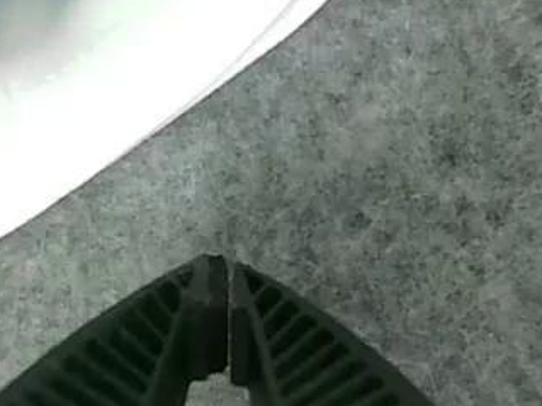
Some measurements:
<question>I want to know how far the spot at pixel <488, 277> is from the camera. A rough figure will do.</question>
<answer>5 in or so.</answer>
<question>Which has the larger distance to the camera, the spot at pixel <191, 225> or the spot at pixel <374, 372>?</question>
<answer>The spot at pixel <191, 225> lies farther out.</answer>
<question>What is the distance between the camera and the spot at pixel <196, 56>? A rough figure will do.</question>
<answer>Roughly 6 in.</answer>
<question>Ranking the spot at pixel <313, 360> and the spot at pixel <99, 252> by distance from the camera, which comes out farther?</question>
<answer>The spot at pixel <99, 252>.</answer>
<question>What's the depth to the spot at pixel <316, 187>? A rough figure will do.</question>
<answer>Around 5 in.</answer>
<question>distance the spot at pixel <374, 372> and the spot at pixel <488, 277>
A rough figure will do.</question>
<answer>That's roughly 2 in.</answer>
